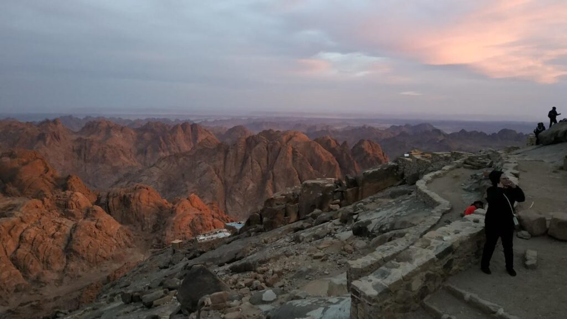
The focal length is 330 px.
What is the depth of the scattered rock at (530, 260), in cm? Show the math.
Edge pixels: (530, 249), (530, 269)
Actual size: about 34.6 cm
Apparent size = 269 - 249 = 20 px
Distance from the camera = focal length * actual size / apparent size = 330 * 34.6 / 20 = 570.9 cm
